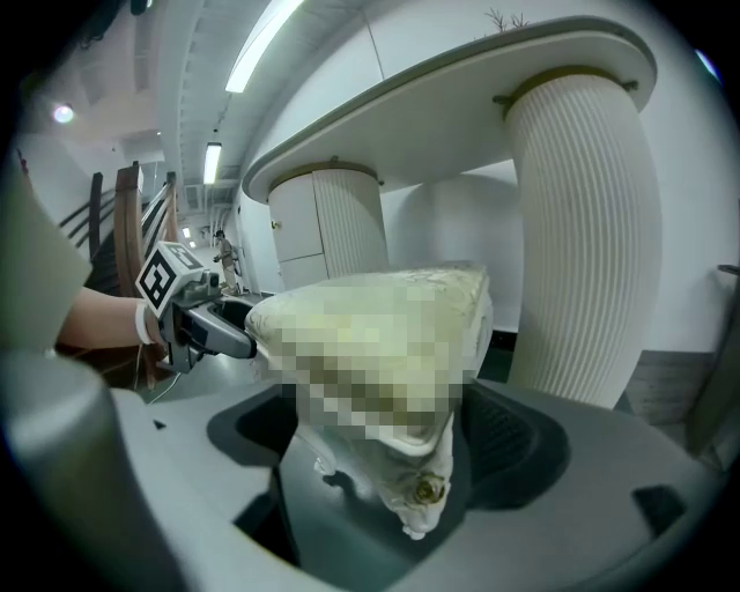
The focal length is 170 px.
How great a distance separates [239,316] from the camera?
22.2 cm

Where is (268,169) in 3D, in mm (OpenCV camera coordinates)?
(-280, -325, 358)

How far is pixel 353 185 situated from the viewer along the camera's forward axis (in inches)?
17.31

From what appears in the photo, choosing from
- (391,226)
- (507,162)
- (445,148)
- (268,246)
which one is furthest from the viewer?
(268,246)

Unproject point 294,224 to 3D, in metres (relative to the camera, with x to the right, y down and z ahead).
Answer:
(-0.222, -0.186, 0.434)

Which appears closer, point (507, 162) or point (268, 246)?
point (507, 162)

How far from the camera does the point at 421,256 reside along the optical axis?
77.9 cm

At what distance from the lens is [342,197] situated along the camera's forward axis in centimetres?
43.2

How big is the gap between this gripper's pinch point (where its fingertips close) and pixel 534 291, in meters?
0.341

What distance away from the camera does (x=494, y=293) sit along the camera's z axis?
0.615 meters

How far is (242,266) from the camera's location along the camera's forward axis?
11.629 feet

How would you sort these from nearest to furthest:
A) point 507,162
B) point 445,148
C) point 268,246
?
point 445,148 < point 507,162 < point 268,246

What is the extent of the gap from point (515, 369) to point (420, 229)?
0.642 meters

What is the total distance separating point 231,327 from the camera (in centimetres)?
15.3

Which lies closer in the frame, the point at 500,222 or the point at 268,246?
the point at 500,222

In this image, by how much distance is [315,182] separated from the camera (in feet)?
1.314

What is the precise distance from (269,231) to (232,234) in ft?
10.181

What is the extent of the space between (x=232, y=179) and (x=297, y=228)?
3920 millimetres

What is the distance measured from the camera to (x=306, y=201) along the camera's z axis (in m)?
0.413

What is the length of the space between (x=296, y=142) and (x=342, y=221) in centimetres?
22.4

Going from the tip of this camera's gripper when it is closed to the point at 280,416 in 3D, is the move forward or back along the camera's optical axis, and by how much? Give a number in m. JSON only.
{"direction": "back", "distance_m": 0.047}

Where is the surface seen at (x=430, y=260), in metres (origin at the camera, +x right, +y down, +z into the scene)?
(0.250, -0.144, 0.757)

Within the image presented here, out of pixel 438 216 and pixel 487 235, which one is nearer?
pixel 487 235

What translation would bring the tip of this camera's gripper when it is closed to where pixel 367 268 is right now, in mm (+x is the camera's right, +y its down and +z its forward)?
(-17, -124, 404)

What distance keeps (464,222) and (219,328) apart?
30.37 inches

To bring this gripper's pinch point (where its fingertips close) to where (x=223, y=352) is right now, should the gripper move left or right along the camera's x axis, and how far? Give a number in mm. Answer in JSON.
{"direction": "left", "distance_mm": 151}

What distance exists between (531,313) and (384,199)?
0.789 metres
